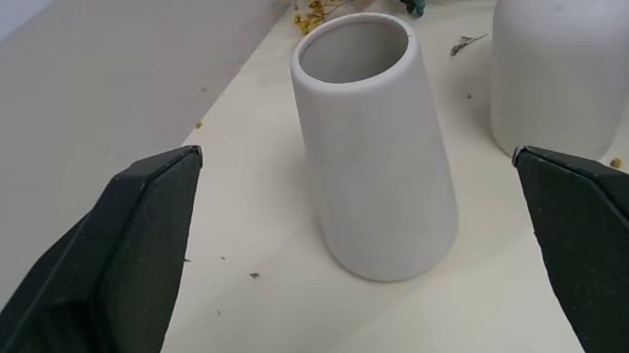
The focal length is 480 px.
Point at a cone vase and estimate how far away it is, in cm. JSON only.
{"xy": [377, 151], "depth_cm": 20.3}
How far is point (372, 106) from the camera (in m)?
0.190
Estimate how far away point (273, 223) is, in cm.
31.4
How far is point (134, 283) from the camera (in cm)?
6.9
